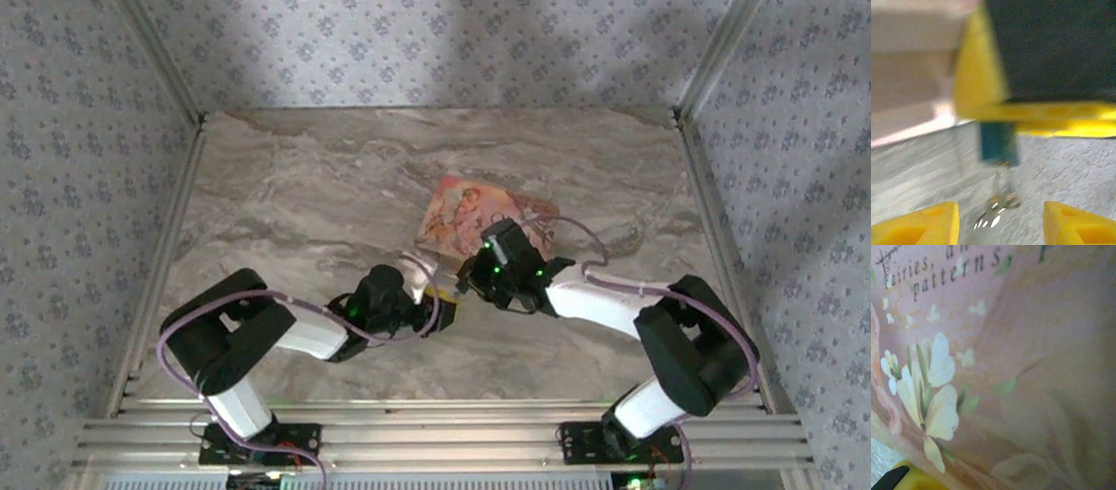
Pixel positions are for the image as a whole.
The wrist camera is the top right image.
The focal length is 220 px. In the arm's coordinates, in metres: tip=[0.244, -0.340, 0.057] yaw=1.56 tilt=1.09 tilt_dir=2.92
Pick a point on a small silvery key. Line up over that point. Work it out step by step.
Small silvery key: pixel (997, 202)
Going straight down, the gripper lands at: (974, 231)
Offset right in the image ≈ 0.014 m
Offset up in the image ≈ 0.018 m
Image right, in the arm's axes = (cos(yaw), sin(yaw)) = (cos(1.56), sin(1.56)) = (0.011, 1.000)
Image up, in the arm's axes = (-sin(yaw), cos(yaw)) = (-1.000, 0.011)
Move = offset right · image right + offset up · image up = 0.014 · (0.011, 1.000) + 0.018 · (-1.000, 0.011) = (-0.018, 0.014) m
New position = tip + move = (0.244, -0.340) + (-0.018, 0.014) = (0.226, -0.326) m
Length of the move = √((-0.018)² + 0.014²) = 0.023 m
Lined up before the move (within 0.02 m)? 0.023 ≥ 0.02, so no
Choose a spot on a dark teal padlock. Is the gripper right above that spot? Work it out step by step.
Dark teal padlock: pixel (997, 142)
Going straight down, the gripper lands at: (974, 231)
Offset right in the image ≈ -0.009 m, after correcting for the viewing angle (in raw pixels, the point is right of the landing spot)
Offset up in the image ≈ 0.022 m
Image right, in the arm's axes = (cos(yaw), sin(yaw)) = (cos(1.56), sin(1.56)) = (0.011, 1.000)
Image up, in the arm's axes = (-sin(yaw), cos(yaw)) = (-1.000, 0.011)
Move = offset right · image right + offset up · image up = -0.009 · (0.011, 1.000) + 0.022 · (-1.000, 0.011) = (-0.022, -0.009) m
New position = tip + move = (0.244, -0.340) + (-0.022, -0.009) = (0.222, -0.349) m
Length of the move = √((-0.022)² + (-0.009)²) = 0.024 m
Lined up (within 0.02 m)? 0.024 ≥ 0.02, so no
